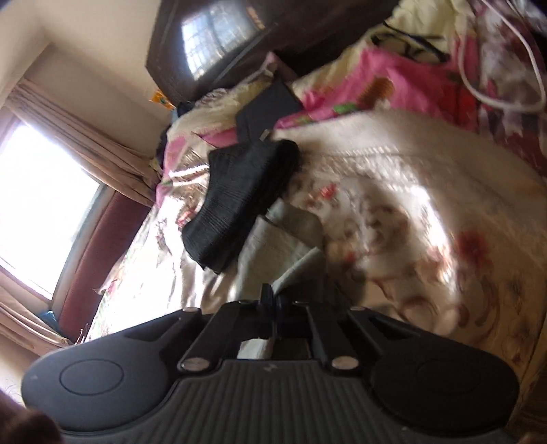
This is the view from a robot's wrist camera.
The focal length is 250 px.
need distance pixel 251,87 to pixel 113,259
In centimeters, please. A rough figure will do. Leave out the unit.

205

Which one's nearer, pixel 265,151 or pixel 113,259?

pixel 265,151

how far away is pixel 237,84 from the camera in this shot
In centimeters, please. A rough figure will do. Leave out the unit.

86

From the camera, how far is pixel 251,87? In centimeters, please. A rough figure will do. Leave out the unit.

64

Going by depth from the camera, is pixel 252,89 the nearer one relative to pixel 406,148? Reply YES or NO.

NO

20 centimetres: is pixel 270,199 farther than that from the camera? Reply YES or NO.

YES

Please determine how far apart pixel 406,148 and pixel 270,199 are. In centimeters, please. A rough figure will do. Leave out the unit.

21

